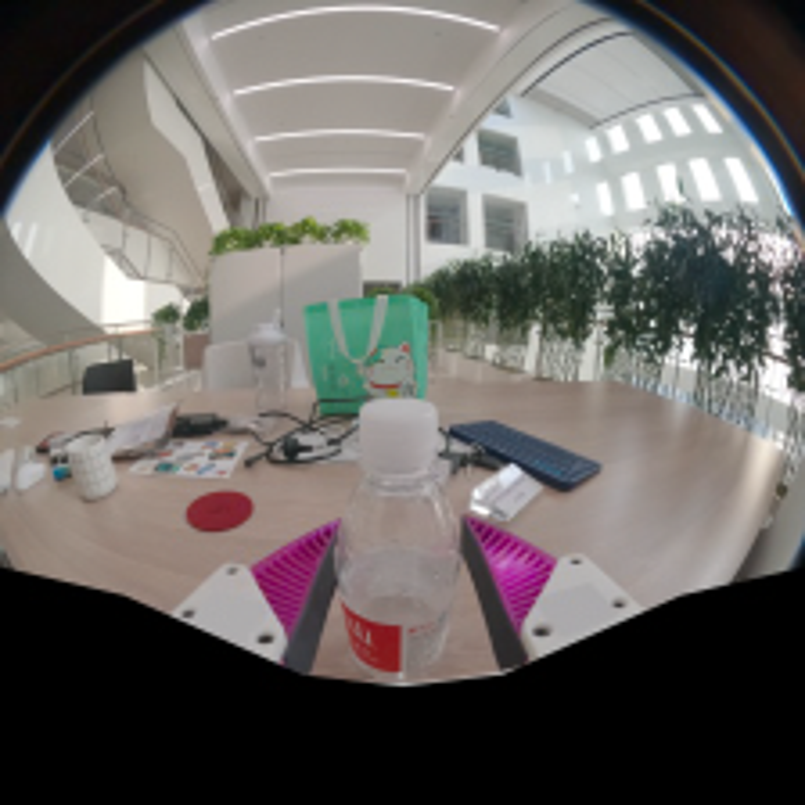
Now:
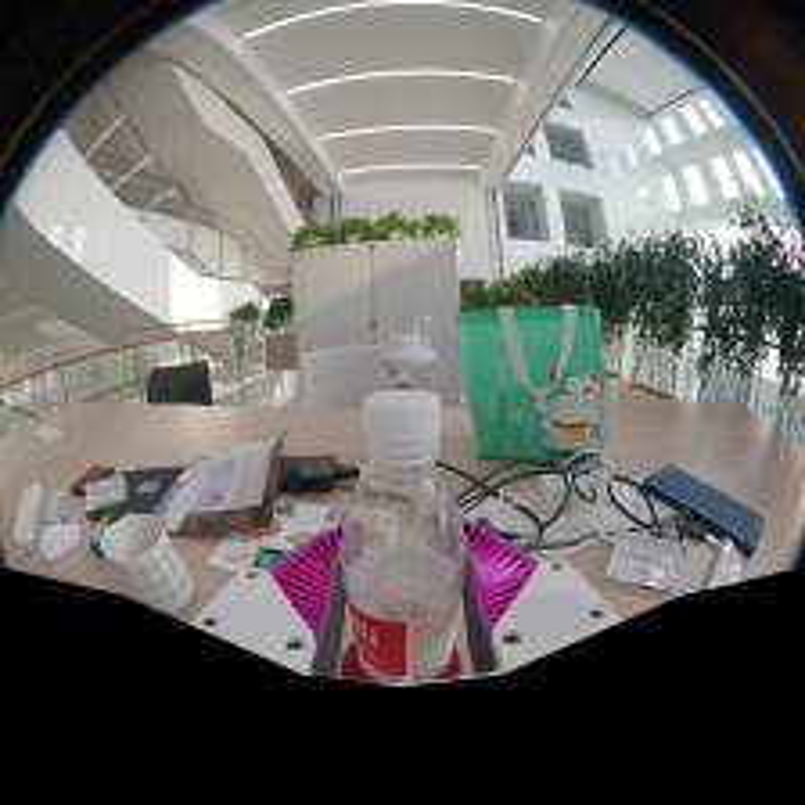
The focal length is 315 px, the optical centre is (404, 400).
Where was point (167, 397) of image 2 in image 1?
[99, 386]
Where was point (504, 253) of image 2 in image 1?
[422, 256]
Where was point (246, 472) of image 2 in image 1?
[155, 422]
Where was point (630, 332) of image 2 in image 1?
[534, 328]
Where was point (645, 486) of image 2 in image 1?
[450, 432]
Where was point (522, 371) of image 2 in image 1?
[343, 346]
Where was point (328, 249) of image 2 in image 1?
[244, 253]
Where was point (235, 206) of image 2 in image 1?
[167, 208]
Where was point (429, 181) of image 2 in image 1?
[353, 185]
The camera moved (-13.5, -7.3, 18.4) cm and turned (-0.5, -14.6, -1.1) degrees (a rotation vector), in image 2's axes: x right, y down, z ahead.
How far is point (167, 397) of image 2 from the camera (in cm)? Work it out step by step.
Match in image 1: (99, 386)
Lens distortion: too large to triangulate
Estimated depth ≈ 121.6 cm
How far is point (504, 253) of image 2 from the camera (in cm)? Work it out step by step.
Match in image 1: (422, 256)
Lens distortion: too large to triangulate
Estimated depth ≈ 626.5 cm
